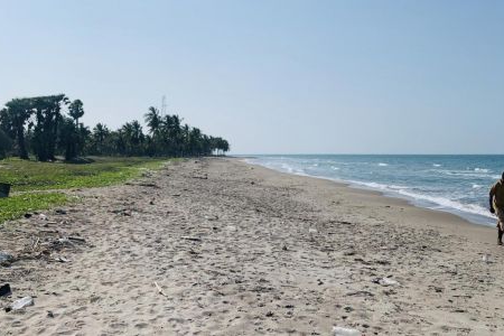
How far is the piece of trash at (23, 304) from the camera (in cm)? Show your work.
Edges: (10, 307), (33, 299)
Real size ≈ 35.4 cm
Apparent size = sqrt((33 - 10)^2 + (307 - 299)^2) = 24 px
Focal length ≈ 450 px
Distance from the camera = focal length * real size / apparent size = 450 * 35.4 / 24 = 663.8 cm
